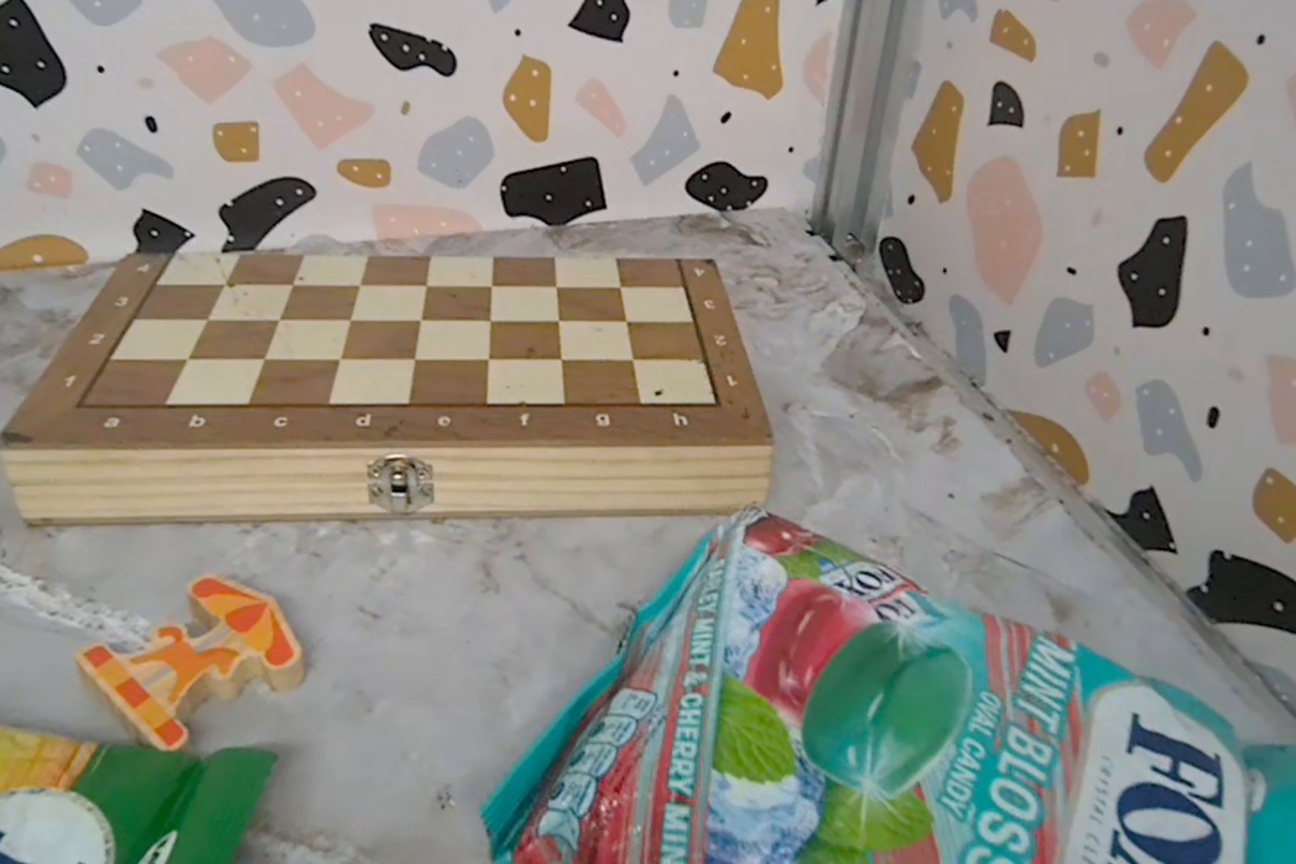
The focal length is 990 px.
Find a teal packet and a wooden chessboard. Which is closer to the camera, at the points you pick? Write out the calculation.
Teal packet: at (832, 776), depth ≈ 20.5 cm
Wooden chessboard: at (257, 385), depth ≈ 32.6 cm
Compare the depths: 20.5 < 32.6
Closer to the camera: teal packet
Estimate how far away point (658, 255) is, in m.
0.486
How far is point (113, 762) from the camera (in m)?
0.228
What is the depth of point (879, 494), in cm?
34.3
